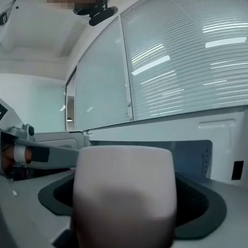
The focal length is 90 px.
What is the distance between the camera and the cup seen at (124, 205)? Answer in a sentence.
From where the picture was taken, the cup seen at (124, 205) is about 4.6 centimetres away.
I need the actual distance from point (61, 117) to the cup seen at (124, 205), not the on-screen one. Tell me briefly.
Straight-line distance, point (61, 117) to the cup seen at (124, 205): 281.9 centimetres.
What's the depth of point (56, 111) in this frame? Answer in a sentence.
The range from the camera to point (56, 111) is 214.6 centimetres.
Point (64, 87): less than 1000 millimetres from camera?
No
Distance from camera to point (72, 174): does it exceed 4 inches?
No
